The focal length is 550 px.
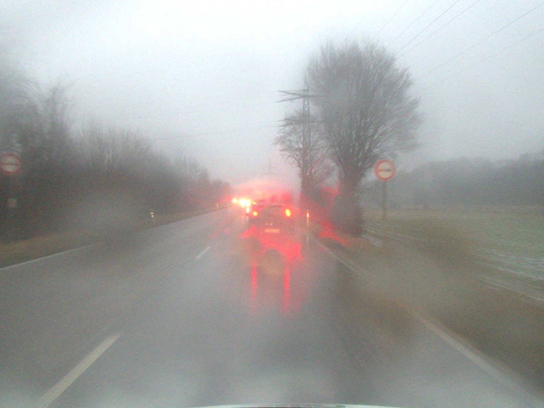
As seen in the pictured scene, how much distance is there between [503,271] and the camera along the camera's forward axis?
78.2 ft

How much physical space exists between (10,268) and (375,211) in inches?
368

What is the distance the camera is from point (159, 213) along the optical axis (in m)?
32.8

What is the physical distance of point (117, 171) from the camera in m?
44.2

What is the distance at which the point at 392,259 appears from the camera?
48.6ft

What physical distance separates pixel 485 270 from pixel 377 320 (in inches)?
455

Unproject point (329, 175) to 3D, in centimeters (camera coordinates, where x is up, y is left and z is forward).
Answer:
(77, -163, 1563)

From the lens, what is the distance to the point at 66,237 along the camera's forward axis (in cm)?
2307

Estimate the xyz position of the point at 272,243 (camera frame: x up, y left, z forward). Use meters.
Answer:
(-1.24, -0.03, 18.27)

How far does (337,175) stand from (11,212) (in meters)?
13.6

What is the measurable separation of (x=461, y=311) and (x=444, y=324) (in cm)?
47

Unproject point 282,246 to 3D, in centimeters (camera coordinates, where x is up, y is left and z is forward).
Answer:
(-135, -35, 1830)

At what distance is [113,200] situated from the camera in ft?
144

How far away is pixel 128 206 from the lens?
144ft

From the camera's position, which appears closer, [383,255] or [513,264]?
[383,255]

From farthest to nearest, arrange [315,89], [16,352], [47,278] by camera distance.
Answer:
[315,89]
[47,278]
[16,352]

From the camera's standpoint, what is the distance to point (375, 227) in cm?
1550

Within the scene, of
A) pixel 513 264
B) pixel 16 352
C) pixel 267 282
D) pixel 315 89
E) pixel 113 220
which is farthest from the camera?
pixel 113 220

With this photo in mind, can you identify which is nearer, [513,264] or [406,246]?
[406,246]

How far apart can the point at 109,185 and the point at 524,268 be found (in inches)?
1210

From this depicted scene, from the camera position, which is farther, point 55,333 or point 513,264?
point 513,264

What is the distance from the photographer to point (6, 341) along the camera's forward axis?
19.8ft

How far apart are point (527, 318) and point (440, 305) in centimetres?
145
